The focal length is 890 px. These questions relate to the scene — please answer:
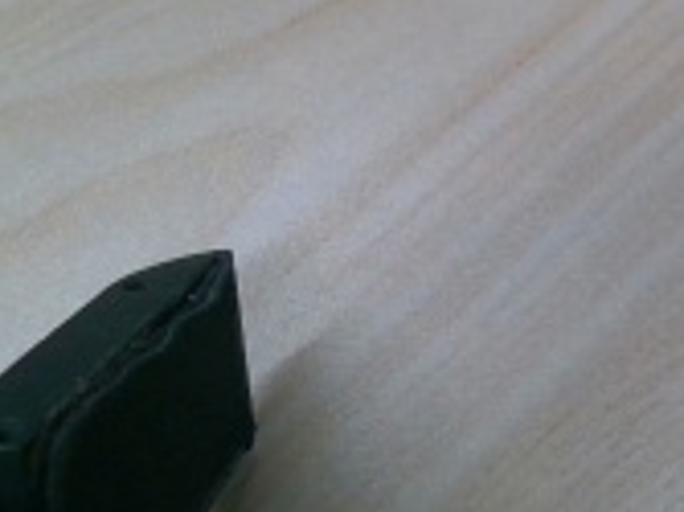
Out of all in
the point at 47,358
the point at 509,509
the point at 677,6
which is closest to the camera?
the point at 47,358

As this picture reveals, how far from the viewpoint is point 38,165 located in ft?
0.420

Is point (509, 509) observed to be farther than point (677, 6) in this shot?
No

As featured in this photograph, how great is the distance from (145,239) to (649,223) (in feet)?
0.209

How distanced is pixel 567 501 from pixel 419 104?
5.6cm

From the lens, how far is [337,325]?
0.362ft

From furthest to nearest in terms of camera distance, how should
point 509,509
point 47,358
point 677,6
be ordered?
point 677,6 → point 509,509 → point 47,358

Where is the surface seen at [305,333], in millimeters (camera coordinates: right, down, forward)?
(-4, 9, 111)

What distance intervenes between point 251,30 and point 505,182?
0.143 ft

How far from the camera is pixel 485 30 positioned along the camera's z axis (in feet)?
0.406

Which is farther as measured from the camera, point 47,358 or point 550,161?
point 550,161

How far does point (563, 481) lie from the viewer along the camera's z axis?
9.7 cm

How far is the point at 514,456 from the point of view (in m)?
0.099

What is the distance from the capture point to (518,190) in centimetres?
11.3

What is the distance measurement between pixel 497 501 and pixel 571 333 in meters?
0.021

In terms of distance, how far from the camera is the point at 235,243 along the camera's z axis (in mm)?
118

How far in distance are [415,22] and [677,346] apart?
5.9 cm

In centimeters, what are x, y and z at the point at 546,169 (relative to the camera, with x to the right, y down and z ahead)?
(2.6, -1.1, 11.3)

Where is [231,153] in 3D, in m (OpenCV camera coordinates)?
(-0.014, -0.013, 0.123)

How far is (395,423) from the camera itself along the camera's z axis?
10.4 cm

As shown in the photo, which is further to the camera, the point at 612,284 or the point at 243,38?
the point at 243,38

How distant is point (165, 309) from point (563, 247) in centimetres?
5.0

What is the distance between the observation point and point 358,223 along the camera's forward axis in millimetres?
115
